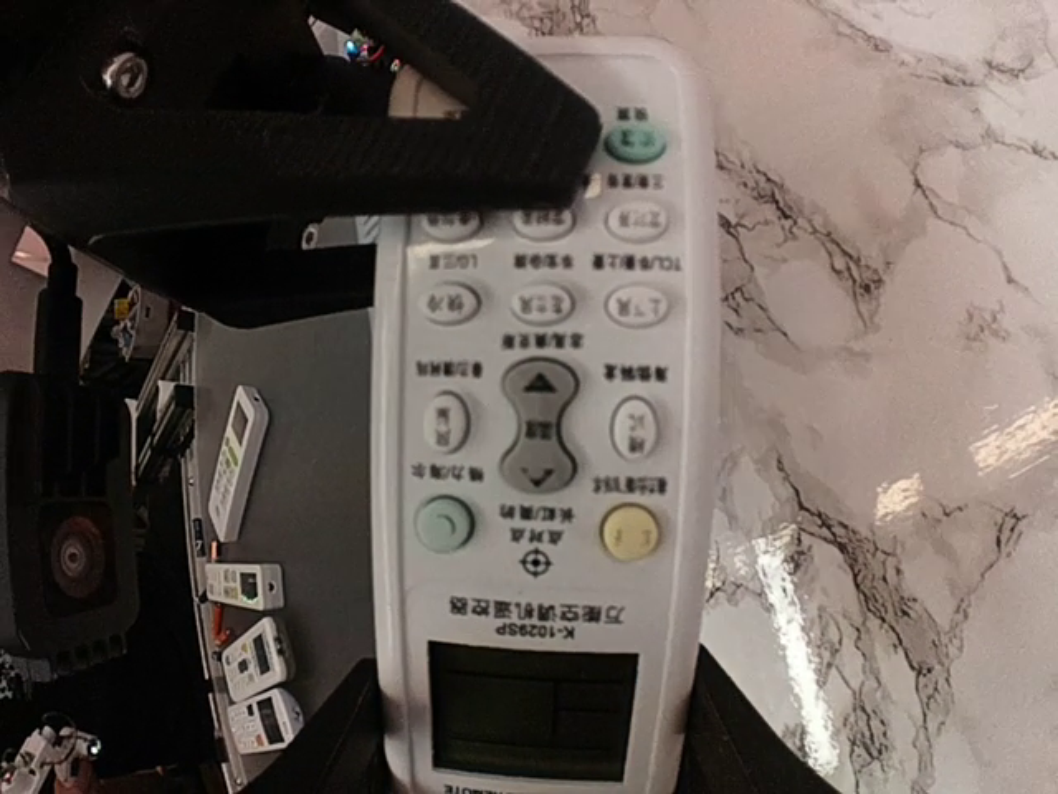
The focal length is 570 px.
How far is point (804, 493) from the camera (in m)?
0.165
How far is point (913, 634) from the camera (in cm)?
13.3
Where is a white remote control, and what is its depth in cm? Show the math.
Pixel: (549, 339)
Opposite edges: (376, 416), (718, 416)
Apparent size = 718 - 376 = 342 px
Physical size ≈ 4.6 cm
Depth = focal length · physical size / apparent size = 570 · 4.6 / 342 = 7.7 cm
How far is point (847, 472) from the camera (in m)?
0.156
